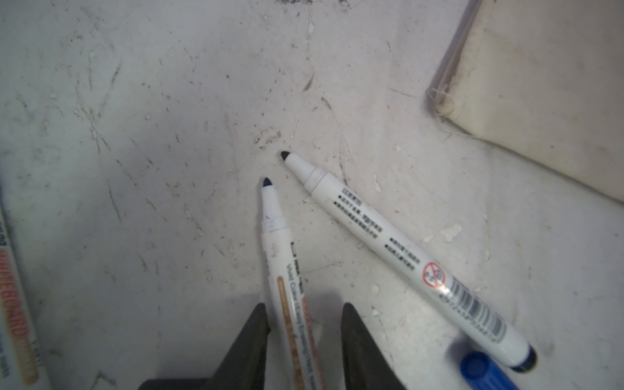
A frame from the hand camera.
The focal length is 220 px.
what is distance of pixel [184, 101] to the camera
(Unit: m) 0.118
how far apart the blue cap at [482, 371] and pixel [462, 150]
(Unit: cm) 8.7
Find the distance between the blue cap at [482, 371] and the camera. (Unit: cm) 8.4
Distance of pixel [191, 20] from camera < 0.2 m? Yes.
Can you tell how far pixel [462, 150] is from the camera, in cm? 10.7
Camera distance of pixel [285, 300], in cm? 9.4
